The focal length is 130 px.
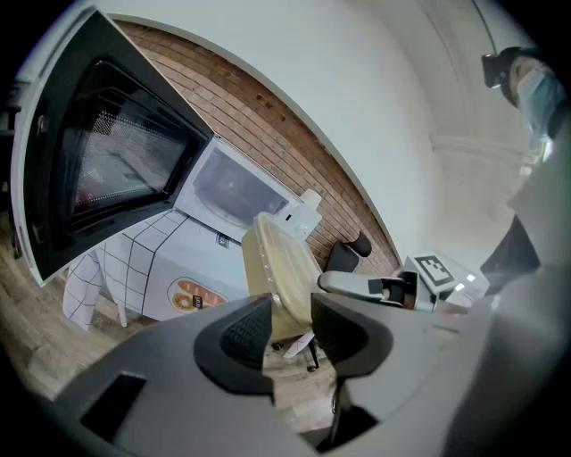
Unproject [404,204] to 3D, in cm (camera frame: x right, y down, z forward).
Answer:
(131.8, -26.1, 121.4)

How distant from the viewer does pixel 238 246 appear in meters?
0.44

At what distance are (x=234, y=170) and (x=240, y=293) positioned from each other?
32.7cm

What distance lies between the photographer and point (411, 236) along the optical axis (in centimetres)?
159.1

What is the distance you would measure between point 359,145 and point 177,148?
0.99 metres

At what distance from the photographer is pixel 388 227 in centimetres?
124.9

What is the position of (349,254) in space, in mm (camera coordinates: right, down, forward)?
(610, 262, 1233)

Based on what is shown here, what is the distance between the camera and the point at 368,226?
1314mm

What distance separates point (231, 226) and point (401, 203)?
1.61 metres

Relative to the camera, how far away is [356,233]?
4.240 ft

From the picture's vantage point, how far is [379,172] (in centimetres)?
91.5

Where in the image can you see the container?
[277, 263]

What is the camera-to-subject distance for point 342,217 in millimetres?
1144

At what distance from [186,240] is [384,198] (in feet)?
4.61

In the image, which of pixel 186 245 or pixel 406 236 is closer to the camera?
pixel 186 245

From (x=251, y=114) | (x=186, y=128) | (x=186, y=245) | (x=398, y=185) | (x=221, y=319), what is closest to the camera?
(x=221, y=319)

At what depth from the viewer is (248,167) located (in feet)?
1.17

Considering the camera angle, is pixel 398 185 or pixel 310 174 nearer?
pixel 310 174
